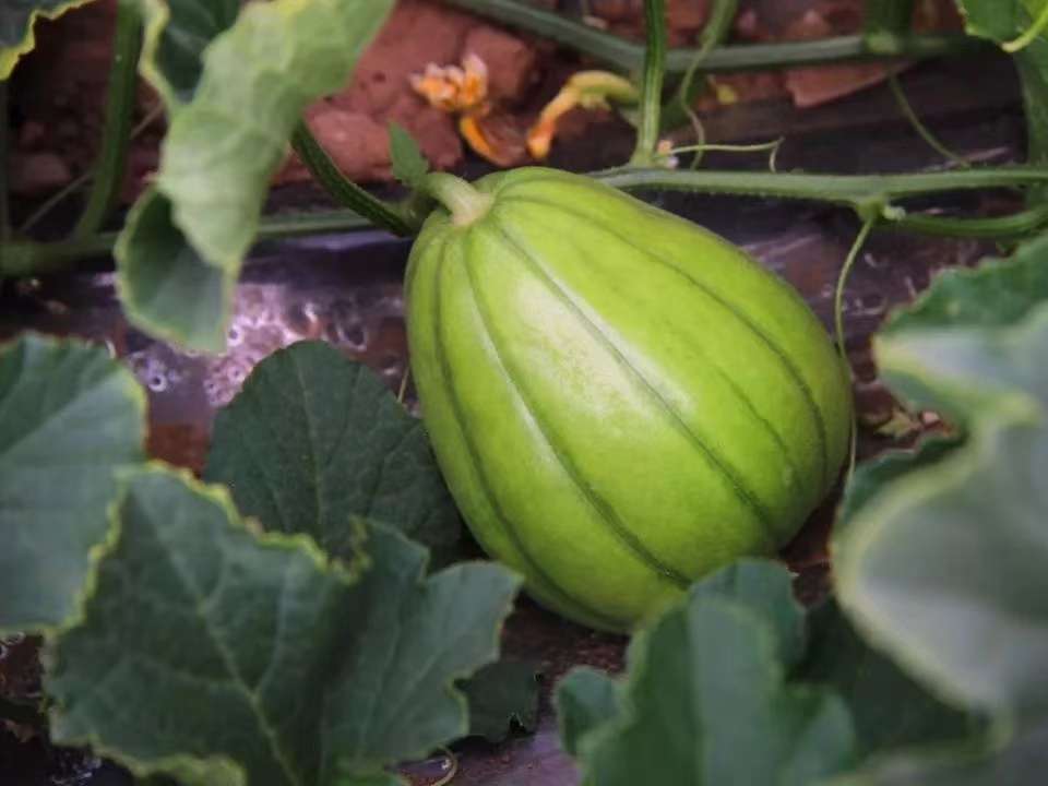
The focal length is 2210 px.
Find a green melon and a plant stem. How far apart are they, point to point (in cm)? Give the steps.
Green melon: pixel (616, 391), depth ~ 69.4 cm
Plant stem: pixel (859, 186), depth ~ 77.8 cm
Offset in the image plane ~ 11.3 cm
Depth offset = 77.8 - 69.4 = 8.4 cm
Straight-line distance = sqrt(offset in the image plane**2 + depth offset**2) = sqrt(11.3**2 + 8.4**2) = 14.1 cm
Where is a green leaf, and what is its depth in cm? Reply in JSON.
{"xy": [330, 453], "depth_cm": 72.8}
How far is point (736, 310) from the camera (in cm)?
71.7
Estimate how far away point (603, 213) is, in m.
0.72
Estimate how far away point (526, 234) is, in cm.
70.3
